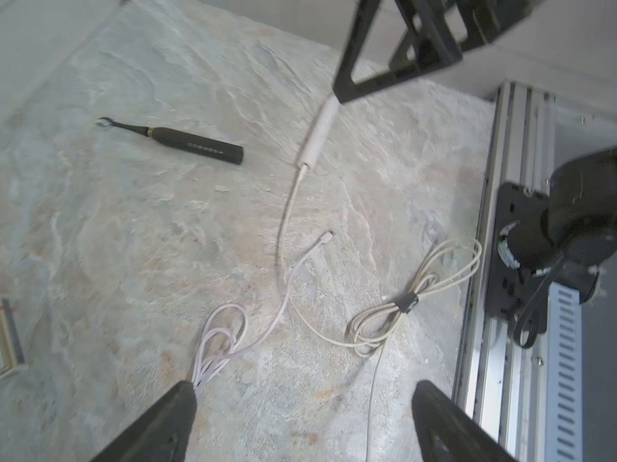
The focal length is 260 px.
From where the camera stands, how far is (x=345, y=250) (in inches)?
13.56

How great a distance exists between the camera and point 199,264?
32.0 centimetres

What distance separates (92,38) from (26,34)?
85 millimetres

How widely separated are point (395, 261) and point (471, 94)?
38.2 cm

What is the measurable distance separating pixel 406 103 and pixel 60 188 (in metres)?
0.530

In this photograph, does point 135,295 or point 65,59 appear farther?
point 65,59

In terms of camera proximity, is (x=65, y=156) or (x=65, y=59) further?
(x=65, y=59)

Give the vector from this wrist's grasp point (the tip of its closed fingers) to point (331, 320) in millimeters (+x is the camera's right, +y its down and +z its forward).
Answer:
(28, 49, 216)

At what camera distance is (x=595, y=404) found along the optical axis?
299 millimetres

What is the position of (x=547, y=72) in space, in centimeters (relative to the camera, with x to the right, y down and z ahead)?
(39.5, -24.5, 44.5)

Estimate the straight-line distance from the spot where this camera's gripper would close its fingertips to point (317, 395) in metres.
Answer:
0.218

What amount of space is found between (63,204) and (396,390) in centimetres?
46.6

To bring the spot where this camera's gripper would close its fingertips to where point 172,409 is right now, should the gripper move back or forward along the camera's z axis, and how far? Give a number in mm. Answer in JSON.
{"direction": "back", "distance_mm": 17}

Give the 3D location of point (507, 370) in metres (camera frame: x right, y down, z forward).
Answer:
(0.238, 0.158, 0.305)

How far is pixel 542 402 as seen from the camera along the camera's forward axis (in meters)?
0.294

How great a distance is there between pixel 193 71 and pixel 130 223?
0.871 ft

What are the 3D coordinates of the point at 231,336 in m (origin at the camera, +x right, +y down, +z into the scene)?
(-0.089, 0.114, 0.290)

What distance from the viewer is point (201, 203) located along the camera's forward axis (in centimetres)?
35.1

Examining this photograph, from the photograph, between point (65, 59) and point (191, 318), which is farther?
point (65, 59)

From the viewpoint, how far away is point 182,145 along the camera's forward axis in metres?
0.371

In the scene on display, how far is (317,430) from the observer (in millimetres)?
265

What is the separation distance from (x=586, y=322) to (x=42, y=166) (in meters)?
0.748

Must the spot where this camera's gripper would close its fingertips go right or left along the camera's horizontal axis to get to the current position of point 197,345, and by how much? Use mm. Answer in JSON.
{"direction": "left", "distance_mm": 124}

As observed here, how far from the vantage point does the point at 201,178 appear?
1.198ft

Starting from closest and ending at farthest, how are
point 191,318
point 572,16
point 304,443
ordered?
1. point 304,443
2. point 191,318
3. point 572,16

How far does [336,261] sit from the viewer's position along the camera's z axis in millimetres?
338

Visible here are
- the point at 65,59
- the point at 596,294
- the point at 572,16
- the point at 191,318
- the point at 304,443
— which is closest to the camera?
the point at 304,443
